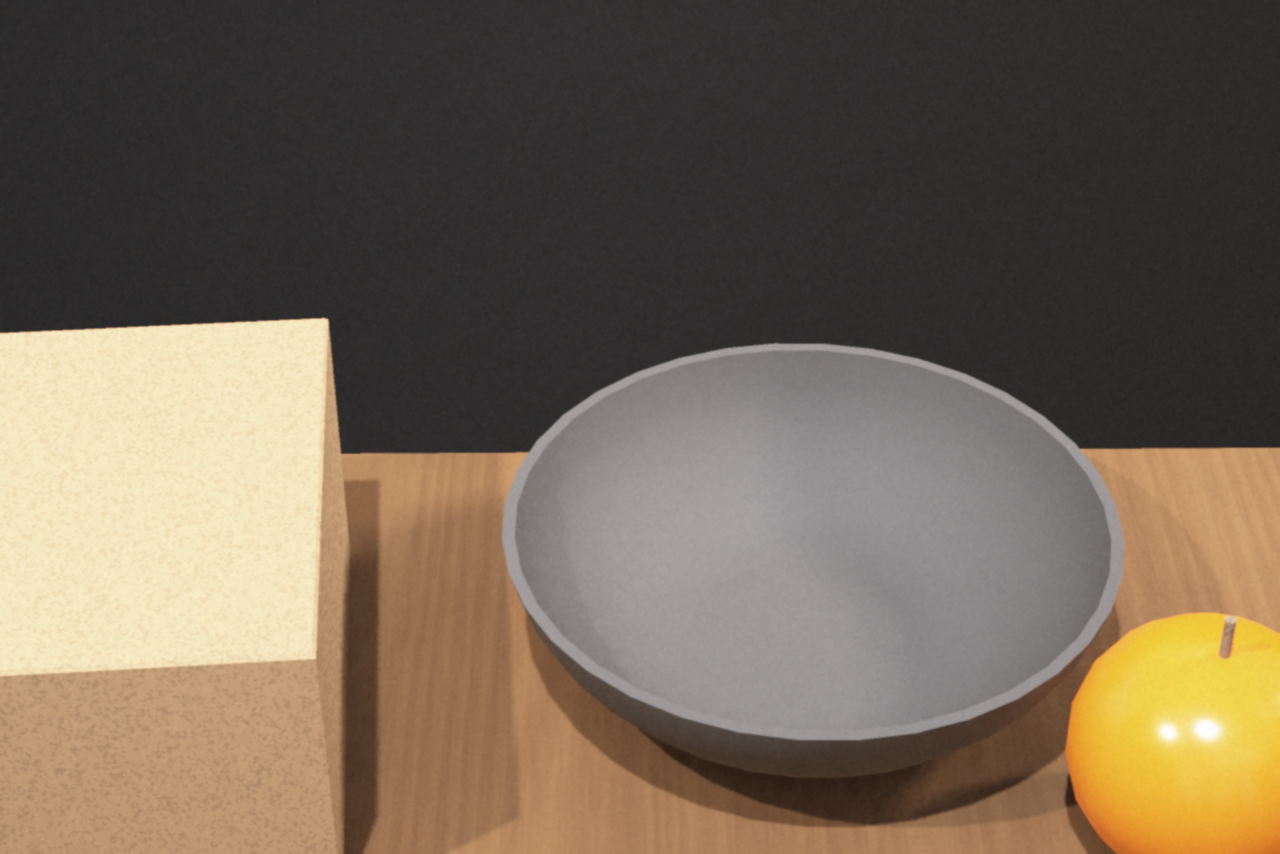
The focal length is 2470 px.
> Distance of the spot at pixel 883,332 from camera < 510mm?
No
> Need depth of the bowl at 812,556 from the camera. Measure in mm. A rough figure will do.
633
> How far away from the viewer does the spot at pixel 707,455 sit, in mm? A rough figure will do.
641
> Would you say the spot at pixel 687,785 sits under 810mm away from the camera?
Yes
